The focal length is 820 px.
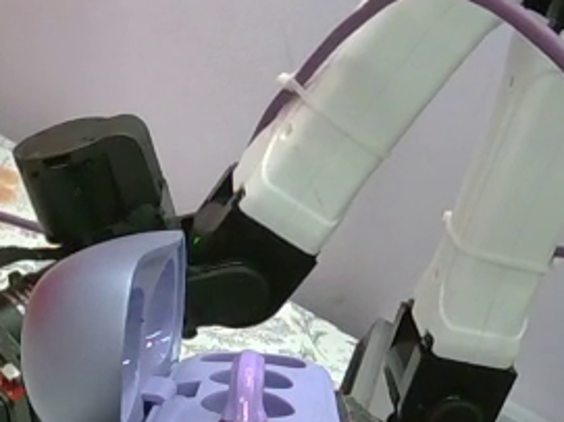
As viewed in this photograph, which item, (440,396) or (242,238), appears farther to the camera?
(440,396)

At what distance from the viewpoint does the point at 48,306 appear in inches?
3.80

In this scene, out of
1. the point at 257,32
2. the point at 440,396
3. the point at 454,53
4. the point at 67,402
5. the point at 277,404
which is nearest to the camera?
the point at 67,402

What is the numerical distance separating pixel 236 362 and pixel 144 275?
0.074 feet

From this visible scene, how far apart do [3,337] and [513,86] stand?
29.0cm

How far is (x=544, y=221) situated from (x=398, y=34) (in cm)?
13.1

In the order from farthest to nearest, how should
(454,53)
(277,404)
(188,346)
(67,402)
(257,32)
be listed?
1. (257,32)
2. (188,346)
3. (454,53)
4. (277,404)
5. (67,402)

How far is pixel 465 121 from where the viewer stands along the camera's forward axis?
759mm

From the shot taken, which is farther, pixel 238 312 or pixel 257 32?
pixel 257 32

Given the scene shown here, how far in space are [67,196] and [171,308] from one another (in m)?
0.306

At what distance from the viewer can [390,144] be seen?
0.433 metres

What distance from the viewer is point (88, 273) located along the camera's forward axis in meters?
0.098

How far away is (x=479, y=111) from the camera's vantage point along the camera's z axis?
2.474 feet

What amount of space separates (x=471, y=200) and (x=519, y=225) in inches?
1.14

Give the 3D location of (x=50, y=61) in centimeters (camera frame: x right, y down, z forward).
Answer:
(-23.2, -14.8, 83.2)

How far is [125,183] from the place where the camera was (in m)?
0.430

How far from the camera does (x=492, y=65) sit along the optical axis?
0.741 metres

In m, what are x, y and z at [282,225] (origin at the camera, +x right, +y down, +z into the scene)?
(0.000, 0.008, 0.434)

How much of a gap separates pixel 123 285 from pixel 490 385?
42.0 centimetres

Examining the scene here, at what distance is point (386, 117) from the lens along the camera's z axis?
425 millimetres

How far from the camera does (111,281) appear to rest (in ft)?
0.318

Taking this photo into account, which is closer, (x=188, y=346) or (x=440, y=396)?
(x=440, y=396)

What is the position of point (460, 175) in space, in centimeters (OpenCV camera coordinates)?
(16.6, -3.1, 77.4)
